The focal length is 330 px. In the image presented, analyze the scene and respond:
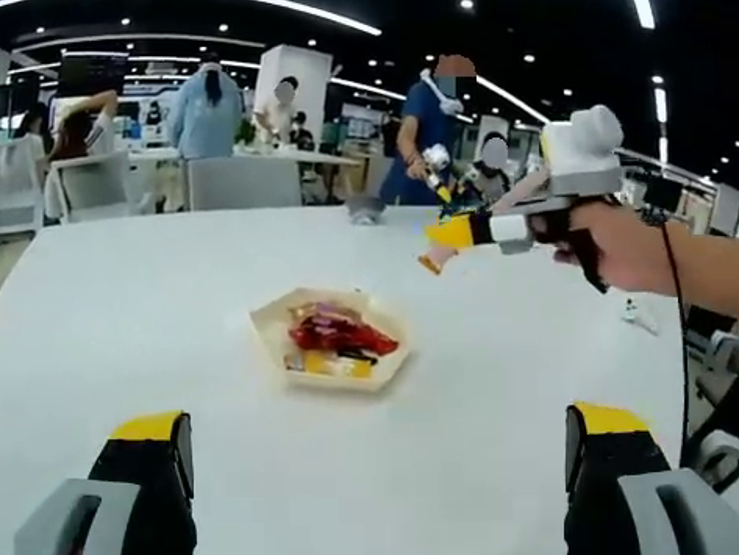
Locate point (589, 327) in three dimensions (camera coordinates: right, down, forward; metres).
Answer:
(0.465, 0.113, 0.586)

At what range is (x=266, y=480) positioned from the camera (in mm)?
235

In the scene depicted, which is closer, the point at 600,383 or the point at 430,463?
the point at 430,463

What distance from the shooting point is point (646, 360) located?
47.6 cm

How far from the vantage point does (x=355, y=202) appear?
1.026 meters

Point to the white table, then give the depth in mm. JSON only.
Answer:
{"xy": [146, 325], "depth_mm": 381}

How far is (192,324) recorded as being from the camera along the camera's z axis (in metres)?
0.414

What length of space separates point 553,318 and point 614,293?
41.7 cm

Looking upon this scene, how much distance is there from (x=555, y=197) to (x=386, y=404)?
0.270 metres

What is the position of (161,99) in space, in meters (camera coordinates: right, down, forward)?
(-4.048, -3.367, 4.787)

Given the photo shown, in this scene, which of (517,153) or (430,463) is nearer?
(430,463)

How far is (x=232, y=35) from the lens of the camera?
4148mm

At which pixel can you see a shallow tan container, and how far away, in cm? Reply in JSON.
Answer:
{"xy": [274, 325], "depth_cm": 43.0}

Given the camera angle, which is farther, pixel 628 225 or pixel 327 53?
pixel 327 53

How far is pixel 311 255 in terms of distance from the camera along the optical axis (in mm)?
720

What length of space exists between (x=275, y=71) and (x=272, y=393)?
19.438 feet

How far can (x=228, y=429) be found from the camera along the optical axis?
0.906ft

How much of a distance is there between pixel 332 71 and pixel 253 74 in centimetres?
163.2

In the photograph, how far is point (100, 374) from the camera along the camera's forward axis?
279mm
